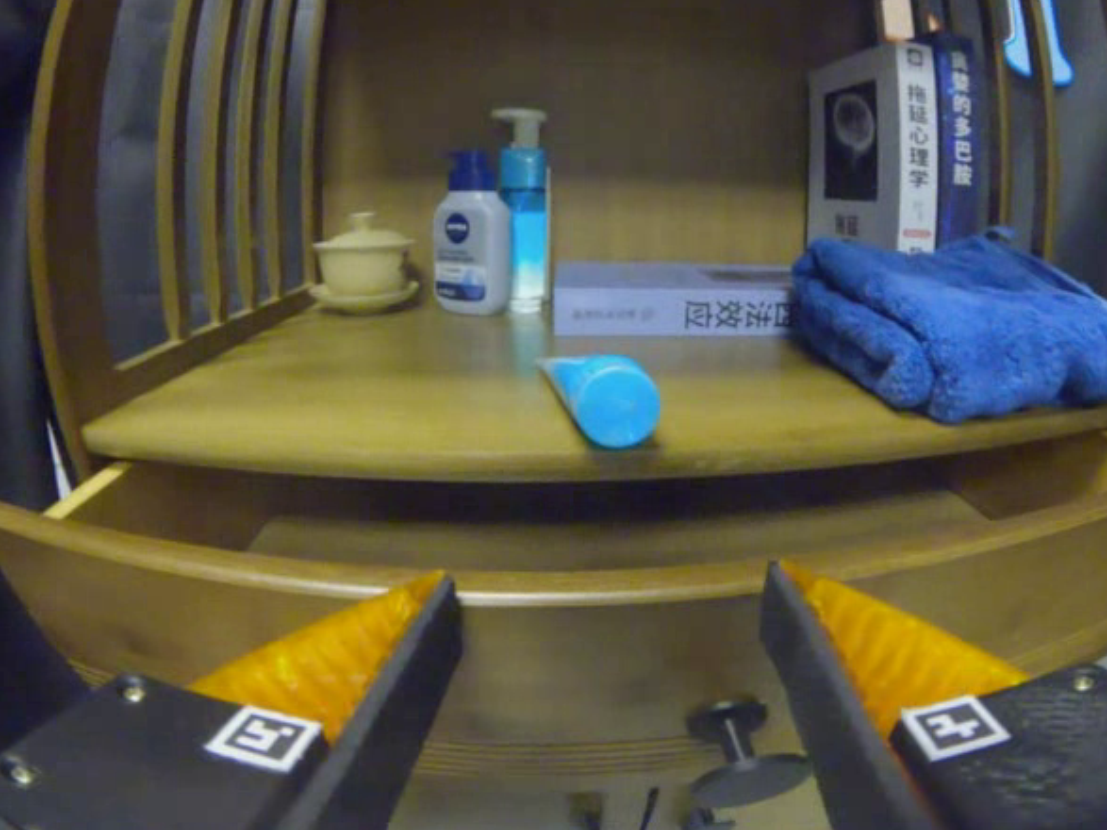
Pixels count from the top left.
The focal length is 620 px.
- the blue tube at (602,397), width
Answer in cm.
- approx. 3.5 cm
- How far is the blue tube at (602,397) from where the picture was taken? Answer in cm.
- approx. 21.0 cm
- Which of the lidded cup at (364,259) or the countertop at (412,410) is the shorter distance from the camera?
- the countertop
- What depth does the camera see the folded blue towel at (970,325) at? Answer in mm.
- approx. 237 mm
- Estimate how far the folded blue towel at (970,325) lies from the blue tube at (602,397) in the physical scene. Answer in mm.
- approx. 163 mm
